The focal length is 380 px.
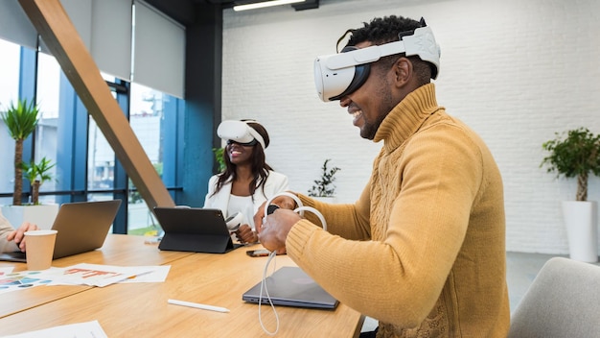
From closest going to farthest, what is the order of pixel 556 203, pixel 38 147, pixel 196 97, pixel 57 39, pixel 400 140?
pixel 400 140 → pixel 57 39 → pixel 38 147 → pixel 556 203 → pixel 196 97

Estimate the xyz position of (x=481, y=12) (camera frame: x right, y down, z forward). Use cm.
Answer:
(245, -212, 519)

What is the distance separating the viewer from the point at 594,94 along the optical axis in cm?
478

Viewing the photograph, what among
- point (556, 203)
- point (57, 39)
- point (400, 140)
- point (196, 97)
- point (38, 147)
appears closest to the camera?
point (400, 140)

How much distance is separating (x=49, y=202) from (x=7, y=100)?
115 centimetres

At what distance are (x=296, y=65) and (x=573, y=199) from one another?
419 centimetres

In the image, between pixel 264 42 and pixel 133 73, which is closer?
pixel 133 73

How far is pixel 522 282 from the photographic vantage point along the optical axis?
3650 millimetres

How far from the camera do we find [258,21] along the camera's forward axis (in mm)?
6238

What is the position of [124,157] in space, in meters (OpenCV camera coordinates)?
(-1.64, -0.10, 3.58)

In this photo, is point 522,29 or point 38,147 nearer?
point 38,147

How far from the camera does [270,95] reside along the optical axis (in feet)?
20.1

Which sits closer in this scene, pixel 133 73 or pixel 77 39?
pixel 77 39

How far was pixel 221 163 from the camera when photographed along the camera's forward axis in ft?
19.2

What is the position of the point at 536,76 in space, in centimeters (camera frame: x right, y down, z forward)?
(306, -120, 497)

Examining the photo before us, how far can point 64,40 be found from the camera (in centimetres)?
312

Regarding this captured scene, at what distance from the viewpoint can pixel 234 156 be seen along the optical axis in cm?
266

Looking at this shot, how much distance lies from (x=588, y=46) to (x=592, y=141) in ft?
4.22

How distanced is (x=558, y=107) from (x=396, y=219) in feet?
17.3

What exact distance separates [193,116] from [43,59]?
234cm

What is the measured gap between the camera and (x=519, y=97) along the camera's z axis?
5.02m

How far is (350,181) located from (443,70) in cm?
203

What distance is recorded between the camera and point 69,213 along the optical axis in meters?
1.44
